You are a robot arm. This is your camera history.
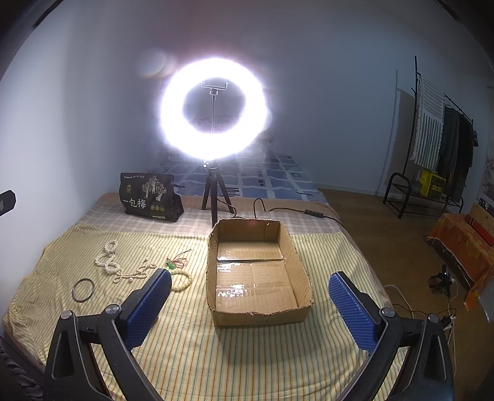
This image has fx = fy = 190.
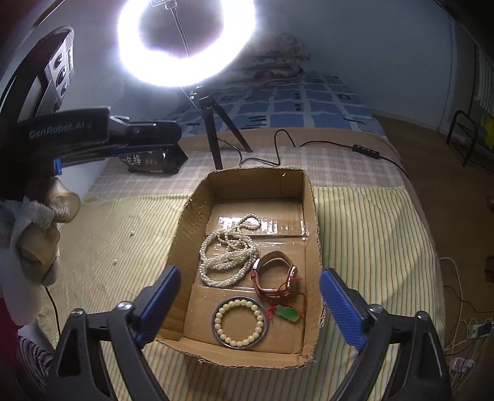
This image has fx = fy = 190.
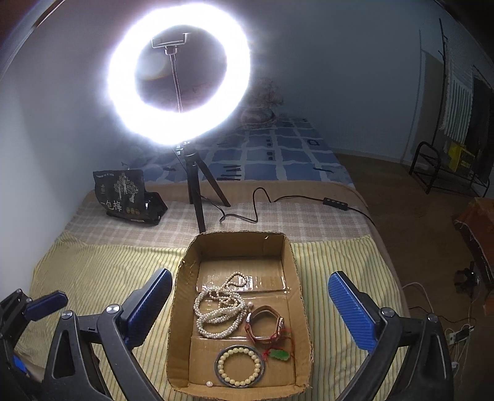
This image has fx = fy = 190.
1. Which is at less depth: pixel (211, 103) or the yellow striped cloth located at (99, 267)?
Going with pixel (211, 103).
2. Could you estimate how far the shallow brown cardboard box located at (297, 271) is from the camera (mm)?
About 270 mm from the camera.
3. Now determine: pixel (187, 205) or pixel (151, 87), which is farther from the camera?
Pixel (187, 205), I'd say.
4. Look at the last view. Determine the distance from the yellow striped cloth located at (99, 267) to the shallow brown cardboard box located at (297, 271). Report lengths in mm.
Roughly 436 mm.
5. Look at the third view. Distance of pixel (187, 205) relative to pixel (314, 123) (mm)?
~1414 mm
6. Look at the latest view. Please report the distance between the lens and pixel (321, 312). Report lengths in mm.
Approximately 269 mm.
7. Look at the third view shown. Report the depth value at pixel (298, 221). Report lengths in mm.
I'd say 439 mm.
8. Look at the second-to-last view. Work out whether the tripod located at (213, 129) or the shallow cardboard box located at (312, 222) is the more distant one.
The tripod, it's more distant.
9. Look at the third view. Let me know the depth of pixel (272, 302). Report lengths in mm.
I'd say 291 mm.
